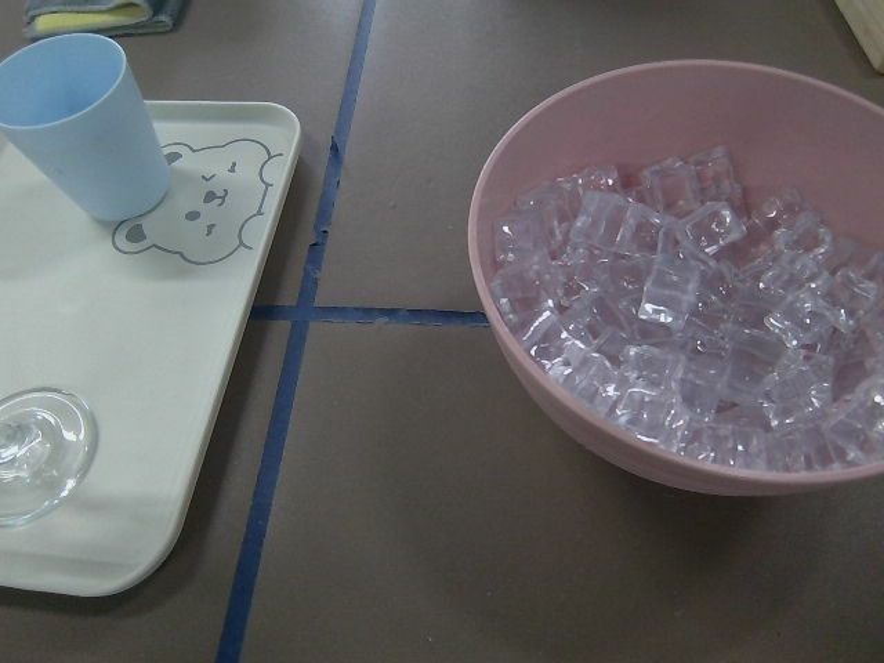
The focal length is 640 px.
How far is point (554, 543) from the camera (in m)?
0.284
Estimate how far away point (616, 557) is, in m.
0.280
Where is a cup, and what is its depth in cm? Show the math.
Pixel: (93, 134)
Endpoints: (23, 154), (145, 105)
Span in the image = sqrt((145 - 23)^2 + (154 - 105)^2) = 131 px
Real span: about 6.9 cm
Distance = focal length * real span / span in the image = 640 * 6.9 / 131 = 33.7 cm
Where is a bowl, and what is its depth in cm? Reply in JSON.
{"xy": [796, 131], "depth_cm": 30.2}
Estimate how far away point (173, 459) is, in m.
0.313
